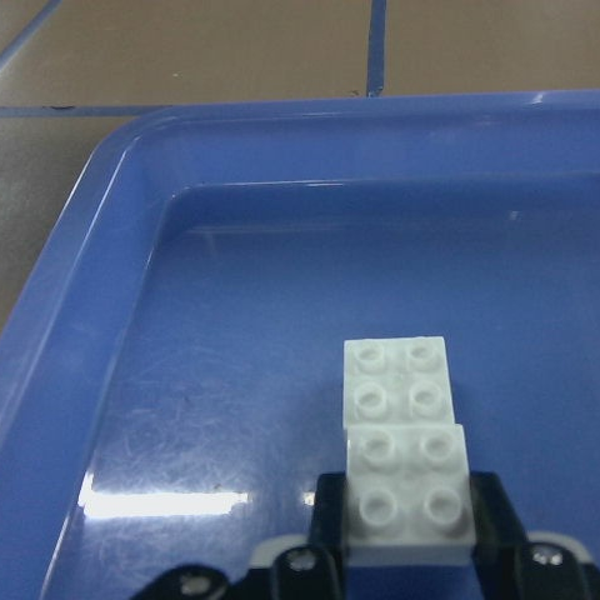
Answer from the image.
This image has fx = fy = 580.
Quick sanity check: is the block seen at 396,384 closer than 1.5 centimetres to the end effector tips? No
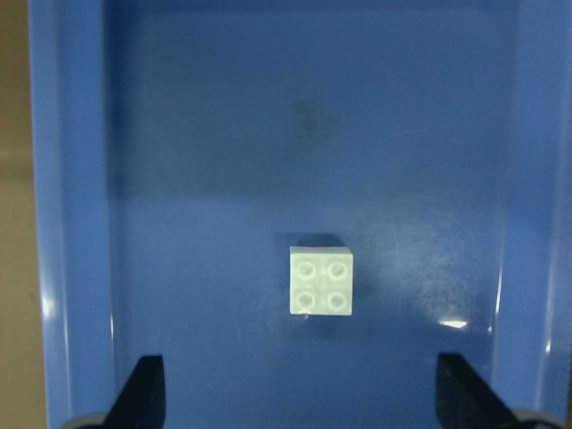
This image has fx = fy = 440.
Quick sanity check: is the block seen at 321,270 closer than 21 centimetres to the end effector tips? Yes
